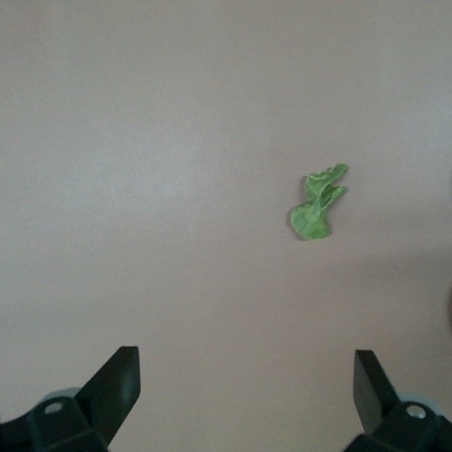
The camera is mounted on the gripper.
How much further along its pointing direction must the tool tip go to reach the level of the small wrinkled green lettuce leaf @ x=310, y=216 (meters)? 0.41 meters
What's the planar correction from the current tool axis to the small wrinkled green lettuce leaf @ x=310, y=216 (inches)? 3 inches right; 2 inches up
